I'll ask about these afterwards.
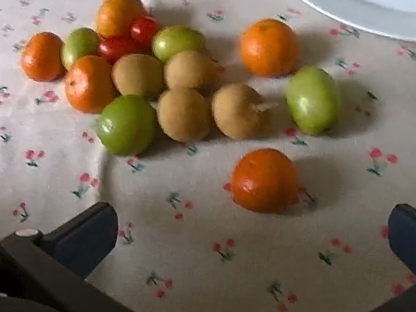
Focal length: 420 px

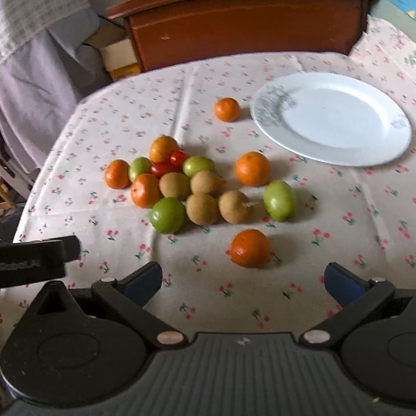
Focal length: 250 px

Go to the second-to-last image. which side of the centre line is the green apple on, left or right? right
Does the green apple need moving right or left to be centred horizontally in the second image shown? left
